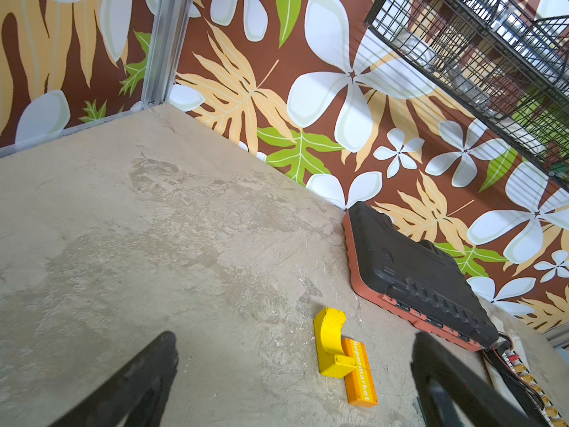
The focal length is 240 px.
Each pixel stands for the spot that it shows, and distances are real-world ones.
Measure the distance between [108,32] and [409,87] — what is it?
49.2cm

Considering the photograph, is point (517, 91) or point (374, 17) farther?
point (517, 91)

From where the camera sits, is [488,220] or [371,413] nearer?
[371,413]

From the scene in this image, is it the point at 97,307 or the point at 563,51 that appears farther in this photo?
the point at 563,51

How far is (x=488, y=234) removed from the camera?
555mm

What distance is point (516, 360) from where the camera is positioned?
15.64 inches

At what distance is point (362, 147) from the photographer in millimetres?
504

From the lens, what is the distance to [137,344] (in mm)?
193

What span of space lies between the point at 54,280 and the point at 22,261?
0.089 ft

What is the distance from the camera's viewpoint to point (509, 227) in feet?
1.766

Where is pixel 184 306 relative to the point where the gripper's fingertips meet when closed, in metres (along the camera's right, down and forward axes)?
(-0.097, 0.031, 0.135)

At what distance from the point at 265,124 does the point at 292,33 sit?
16.1cm

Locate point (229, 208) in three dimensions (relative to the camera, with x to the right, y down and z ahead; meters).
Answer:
(-0.080, -0.007, 0.354)

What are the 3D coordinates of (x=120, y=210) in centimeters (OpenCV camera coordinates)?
(-17.6, -0.3, 26.5)

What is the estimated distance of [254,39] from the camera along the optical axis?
441 mm

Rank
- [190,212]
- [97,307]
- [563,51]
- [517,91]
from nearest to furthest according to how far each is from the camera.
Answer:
[97,307] < [190,212] < [563,51] < [517,91]

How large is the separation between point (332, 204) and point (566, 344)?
789 mm

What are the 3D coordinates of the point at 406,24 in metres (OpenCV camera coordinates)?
(0.200, -0.289, 0.380)

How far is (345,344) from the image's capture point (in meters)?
0.274

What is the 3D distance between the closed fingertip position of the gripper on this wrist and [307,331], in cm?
19.9

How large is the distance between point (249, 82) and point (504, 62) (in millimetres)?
447

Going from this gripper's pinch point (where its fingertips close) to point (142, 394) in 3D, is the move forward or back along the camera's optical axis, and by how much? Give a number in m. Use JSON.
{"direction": "back", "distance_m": 0.018}

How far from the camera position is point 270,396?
0.696ft

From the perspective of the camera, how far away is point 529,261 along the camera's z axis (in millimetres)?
574

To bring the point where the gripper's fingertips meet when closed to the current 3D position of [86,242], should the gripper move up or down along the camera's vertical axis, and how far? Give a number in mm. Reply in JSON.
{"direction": "up", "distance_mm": 25}

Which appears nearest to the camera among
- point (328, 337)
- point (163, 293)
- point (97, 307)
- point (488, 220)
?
point (97, 307)

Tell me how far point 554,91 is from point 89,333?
2.217ft
